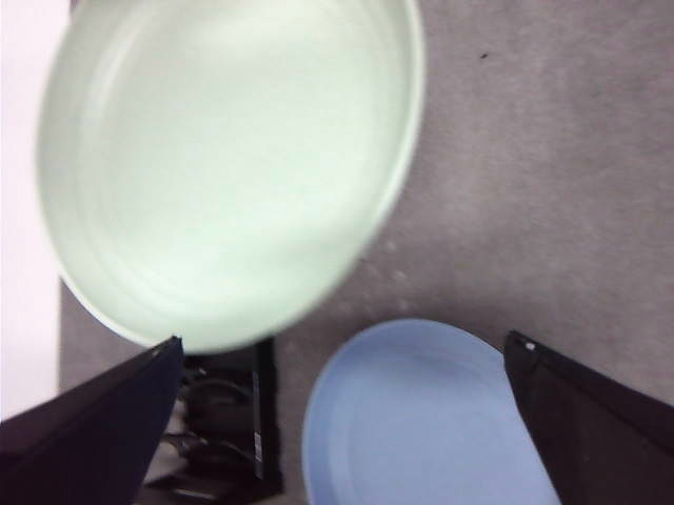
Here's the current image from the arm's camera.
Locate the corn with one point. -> No corn in view.
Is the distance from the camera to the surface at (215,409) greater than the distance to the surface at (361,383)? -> Yes.
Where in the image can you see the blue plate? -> (420,422)
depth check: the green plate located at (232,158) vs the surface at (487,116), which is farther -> surface at (487,116)
